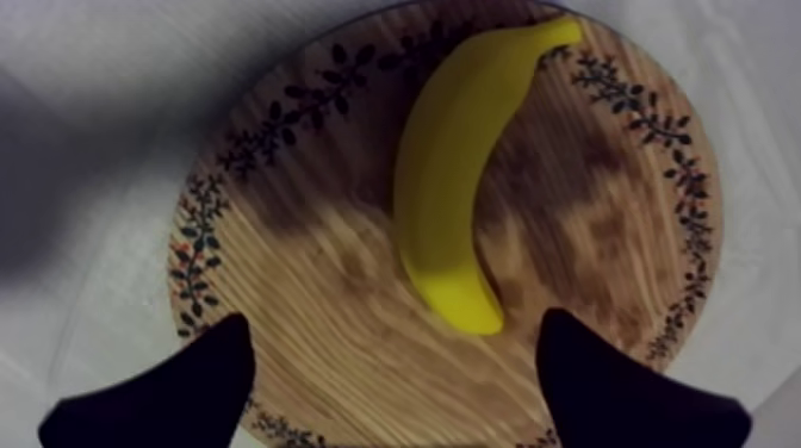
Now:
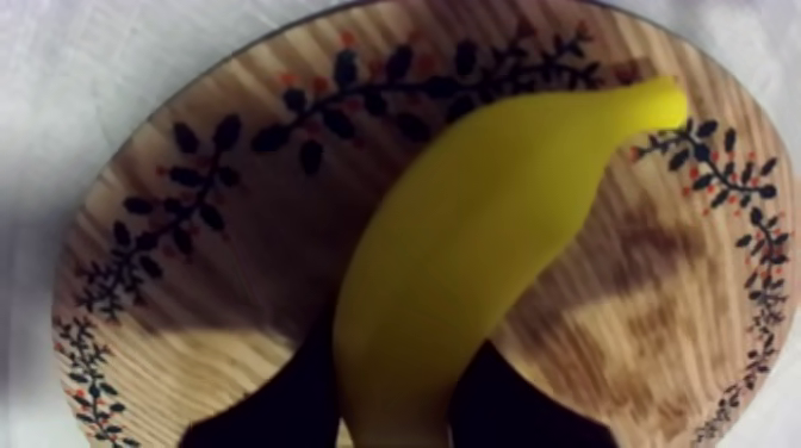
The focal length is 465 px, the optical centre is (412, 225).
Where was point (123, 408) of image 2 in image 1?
[218, 262]
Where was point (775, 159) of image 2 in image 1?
[688, 117]
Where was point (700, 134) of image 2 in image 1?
[632, 92]
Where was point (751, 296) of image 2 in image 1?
[681, 221]
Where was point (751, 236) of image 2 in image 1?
[675, 171]
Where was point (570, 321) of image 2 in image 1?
[550, 216]
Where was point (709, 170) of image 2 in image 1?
[640, 117]
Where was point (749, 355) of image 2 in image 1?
[686, 276]
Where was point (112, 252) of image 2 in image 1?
[263, 123]
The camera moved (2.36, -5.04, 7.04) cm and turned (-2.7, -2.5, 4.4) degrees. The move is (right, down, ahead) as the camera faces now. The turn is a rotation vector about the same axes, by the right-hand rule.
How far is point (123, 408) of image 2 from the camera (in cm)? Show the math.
In image 1: (218, 262)
Lens distortion: too large to triangulate
Depth by eye: about 13.0 cm
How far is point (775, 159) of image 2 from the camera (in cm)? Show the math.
In image 1: (688, 117)
Lens distortion: too large to triangulate
Depth by eye: about 10.8 cm
